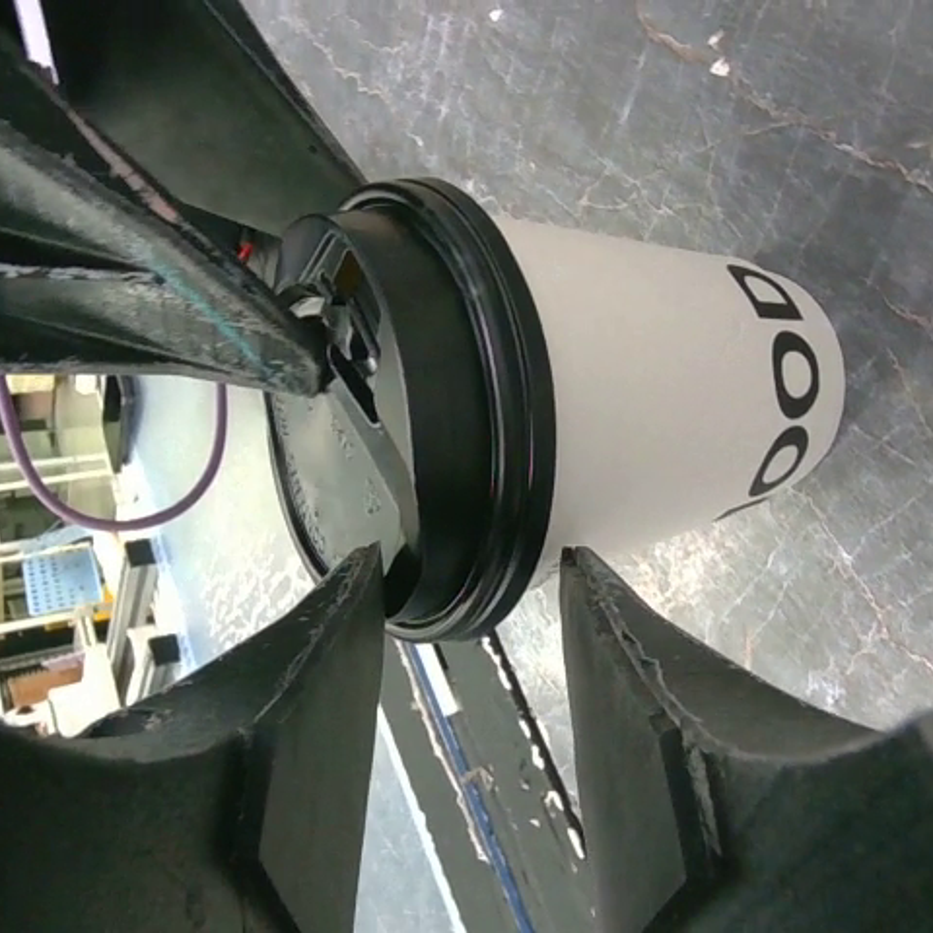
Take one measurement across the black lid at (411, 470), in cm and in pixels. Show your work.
True span ≈ 7.8 cm
Endpoints: (411, 183), (411, 636)
Span in pixels = 636 - 183 = 453 px
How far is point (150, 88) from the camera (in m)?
0.175
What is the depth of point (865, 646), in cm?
20.6
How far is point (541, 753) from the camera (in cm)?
32.7
